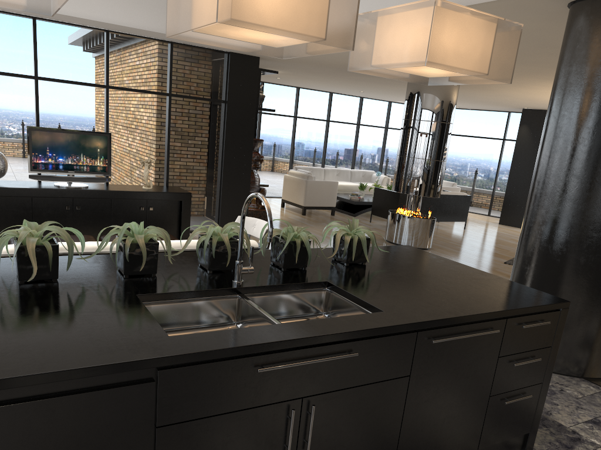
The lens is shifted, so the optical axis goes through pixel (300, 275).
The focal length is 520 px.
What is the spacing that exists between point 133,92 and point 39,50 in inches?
48.2

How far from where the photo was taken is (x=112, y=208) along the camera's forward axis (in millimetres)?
6828

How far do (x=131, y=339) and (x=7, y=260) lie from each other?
40.5 inches

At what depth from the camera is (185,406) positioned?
159 centimetres

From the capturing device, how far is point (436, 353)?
213 centimetres

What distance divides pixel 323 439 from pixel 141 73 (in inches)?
263

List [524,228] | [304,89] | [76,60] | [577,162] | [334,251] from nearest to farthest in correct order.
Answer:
[334,251] → [577,162] → [524,228] → [76,60] → [304,89]

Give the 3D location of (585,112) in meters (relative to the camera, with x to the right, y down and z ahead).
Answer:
(1.87, -1.06, 3.39)

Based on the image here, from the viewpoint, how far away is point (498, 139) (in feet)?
44.7

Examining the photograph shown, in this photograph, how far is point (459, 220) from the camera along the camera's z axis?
11213 mm

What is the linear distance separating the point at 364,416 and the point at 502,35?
1744 mm

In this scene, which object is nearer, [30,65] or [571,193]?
[571,193]

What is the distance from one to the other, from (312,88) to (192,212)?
606 centimetres

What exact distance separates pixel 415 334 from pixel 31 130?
5.99 metres

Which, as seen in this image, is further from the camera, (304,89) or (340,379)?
(304,89)

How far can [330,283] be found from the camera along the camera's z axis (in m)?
2.43

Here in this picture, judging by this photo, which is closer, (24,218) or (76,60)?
(24,218)

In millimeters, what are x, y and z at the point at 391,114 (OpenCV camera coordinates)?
(2526, -4466, 14435)

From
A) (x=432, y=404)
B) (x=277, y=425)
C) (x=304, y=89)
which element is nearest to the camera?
(x=277, y=425)

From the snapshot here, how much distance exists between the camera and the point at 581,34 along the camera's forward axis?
3.36 m

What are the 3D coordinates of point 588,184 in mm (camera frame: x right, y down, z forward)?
(1923, -603, 3453)

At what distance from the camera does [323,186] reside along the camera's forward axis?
11.0 meters

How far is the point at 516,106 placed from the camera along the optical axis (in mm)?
11809
